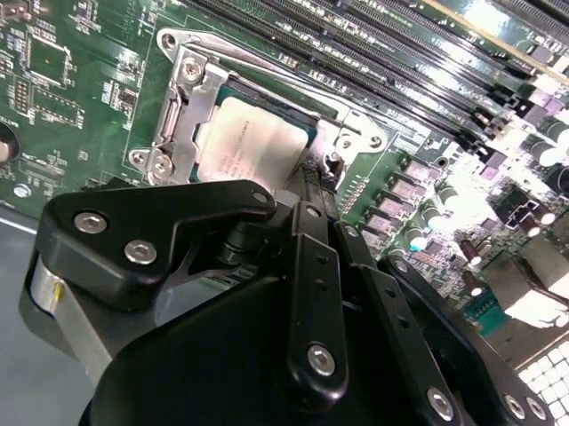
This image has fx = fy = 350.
1. How much distance separates the camera from the cpu cover located at (188, 99)?
(A) 14.6 cm
(B) 27.6 cm
A
2. 30 cm — is the surface at (556, 185) closer than that to the camera?
(A) Yes
(B) No
A
3. is the camera less than 30 cm away from the surface at (518, 224)
(A) Yes
(B) No
A
4. Can you measure the surface at (213, 310) to the cpu cover located at (188, 99)?
(A) 5.8 cm
(B) 18.4 cm
(C) 10.3 cm
C
5. From the camera's point of view, which is nearer: the surface at (334, 98) or the surface at (37, 181)?
(A) the surface at (37, 181)
(B) the surface at (334, 98)
B
6. Is it the surface at (180, 72) or the surface at (517, 306) that's farther from the camera?
(A) the surface at (180, 72)
(B) the surface at (517, 306)
B
7. What's the distance to the surface at (213, 310) from the camera position?
(A) 7.1 cm
(B) 10.9 cm
(C) 4.7 cm
(D) 3.1 cm
A
